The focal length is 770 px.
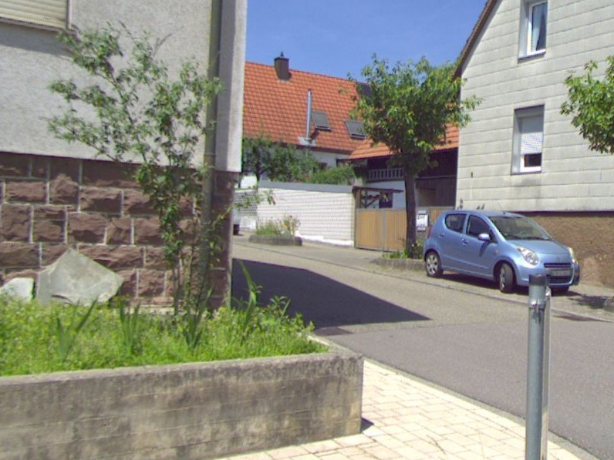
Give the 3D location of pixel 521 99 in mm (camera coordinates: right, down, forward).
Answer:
(5167, -3022, 17975)

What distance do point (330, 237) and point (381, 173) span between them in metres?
7.15

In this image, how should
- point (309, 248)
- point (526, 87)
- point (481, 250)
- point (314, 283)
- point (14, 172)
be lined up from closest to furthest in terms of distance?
point (14, 172), point (314, 283), point (481, 250), point (526, 87), point (309, 248)

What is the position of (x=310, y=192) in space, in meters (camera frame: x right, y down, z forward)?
(0.19, -1.28, 27.29)

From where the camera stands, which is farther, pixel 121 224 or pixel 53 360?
pixel 121 224

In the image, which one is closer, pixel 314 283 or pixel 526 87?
pixel 314 283

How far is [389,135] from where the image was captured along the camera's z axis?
17946mm

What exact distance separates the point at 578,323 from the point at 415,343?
125 inches

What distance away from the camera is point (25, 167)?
22.1 ft

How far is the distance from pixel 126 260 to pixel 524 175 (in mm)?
12695

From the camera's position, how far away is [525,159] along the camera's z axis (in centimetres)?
2076

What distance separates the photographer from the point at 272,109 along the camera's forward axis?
4401cm

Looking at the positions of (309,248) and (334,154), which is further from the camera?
(334,154)

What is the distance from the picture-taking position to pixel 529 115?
59.1ft

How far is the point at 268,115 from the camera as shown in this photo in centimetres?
4348

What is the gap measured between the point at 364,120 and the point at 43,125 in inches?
422

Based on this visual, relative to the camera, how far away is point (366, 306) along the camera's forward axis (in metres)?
11.0

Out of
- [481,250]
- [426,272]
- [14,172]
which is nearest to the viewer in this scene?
[14,172]

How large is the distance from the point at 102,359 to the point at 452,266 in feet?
37.8

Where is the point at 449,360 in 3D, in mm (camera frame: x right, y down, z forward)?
(1447, 1277, 7616)

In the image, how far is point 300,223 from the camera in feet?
91.7

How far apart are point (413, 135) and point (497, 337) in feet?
29.2

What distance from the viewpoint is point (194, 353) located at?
4.85 m
